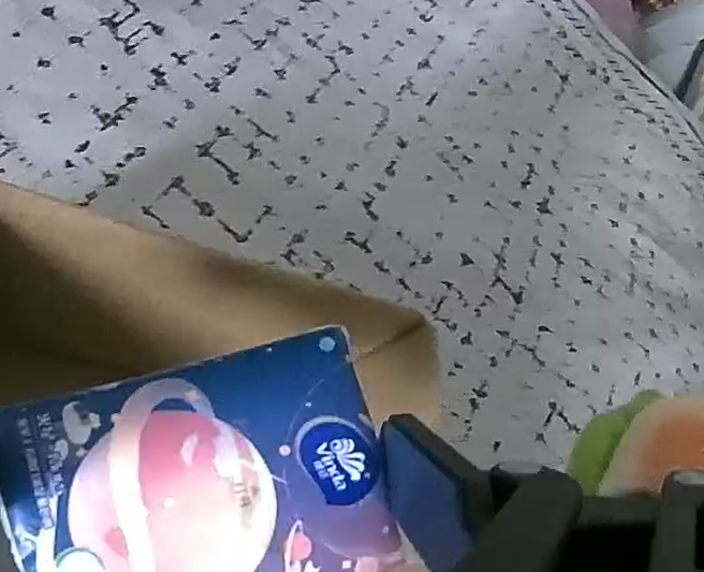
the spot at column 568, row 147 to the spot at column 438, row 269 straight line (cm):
21.4
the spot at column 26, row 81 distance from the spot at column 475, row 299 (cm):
25.1
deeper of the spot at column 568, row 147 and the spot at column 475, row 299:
spot at column 568, row 147
